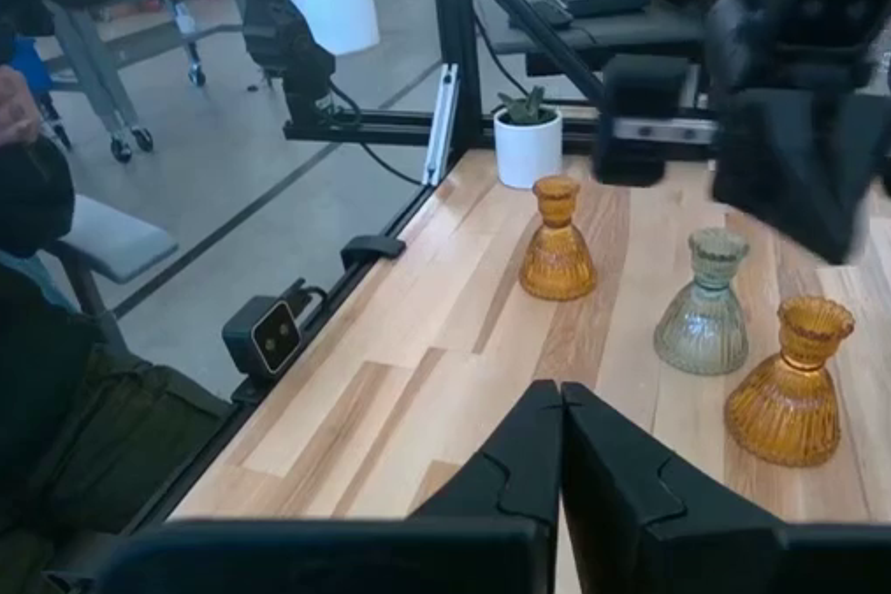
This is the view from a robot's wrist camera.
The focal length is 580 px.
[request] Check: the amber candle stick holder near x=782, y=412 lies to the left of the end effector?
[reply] No
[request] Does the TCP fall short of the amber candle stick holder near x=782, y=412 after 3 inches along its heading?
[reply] Yes
